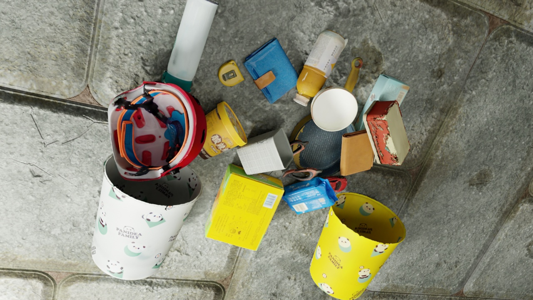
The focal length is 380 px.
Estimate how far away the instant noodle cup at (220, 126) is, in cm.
94.6
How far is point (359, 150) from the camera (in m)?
1.05
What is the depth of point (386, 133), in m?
0.97
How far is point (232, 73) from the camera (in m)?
0.92
